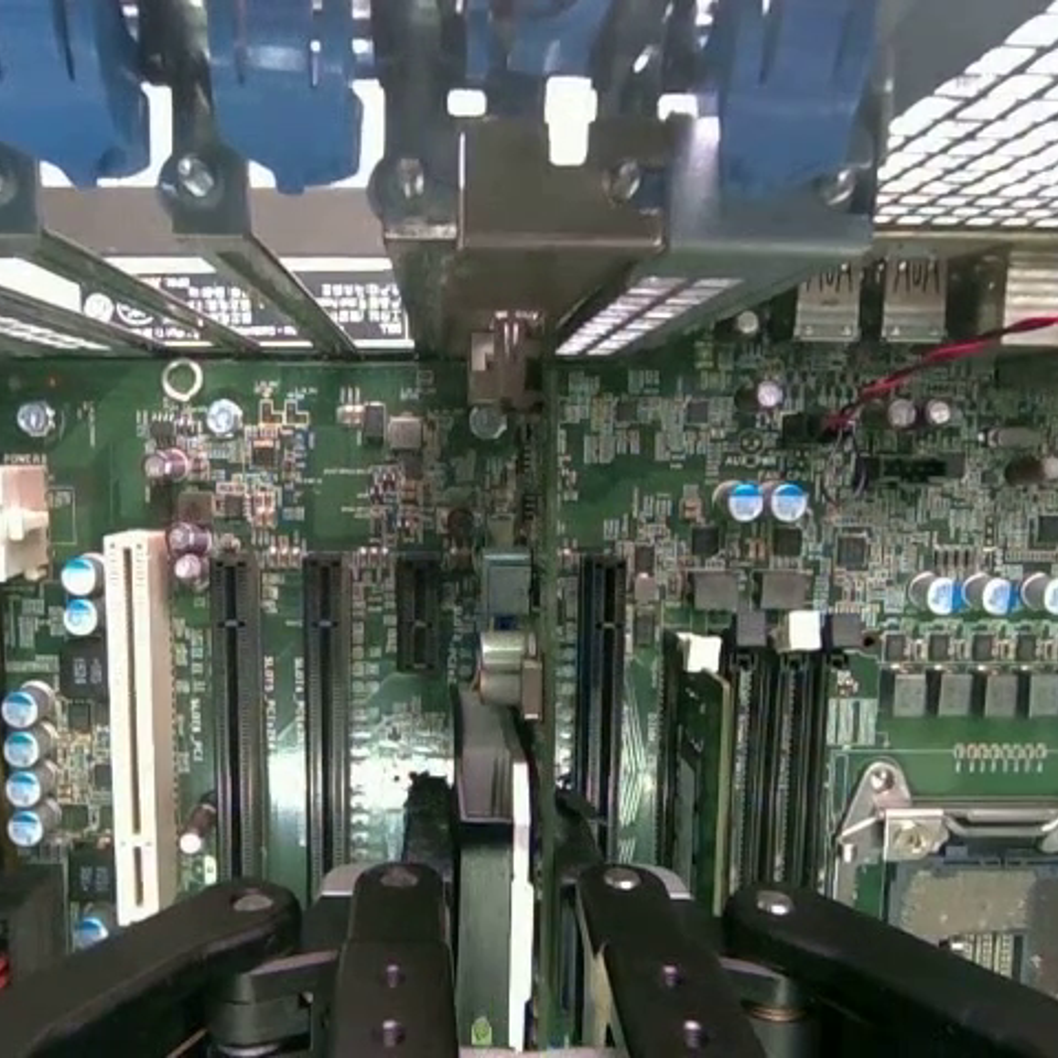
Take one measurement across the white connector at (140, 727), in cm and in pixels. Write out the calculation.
Actual span ≈ 1.3 cm
Edges: (112, 728), (173, 726)
Apparent span = √((173 − 112)² + (728 − 726)²) = 61 px
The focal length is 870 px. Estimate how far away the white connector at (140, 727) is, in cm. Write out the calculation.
Distance from the camera = focal length × actual span / apparent span = 870 × 1.3 / 61 = 18.5 cm
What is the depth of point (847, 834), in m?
0.202
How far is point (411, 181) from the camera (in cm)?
8.4
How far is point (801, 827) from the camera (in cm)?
20.0
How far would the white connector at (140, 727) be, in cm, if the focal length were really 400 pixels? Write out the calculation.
Distance from the camera = focal length × actual span / apparent span = 400 × 1.3 / 61 = 8.5 cm
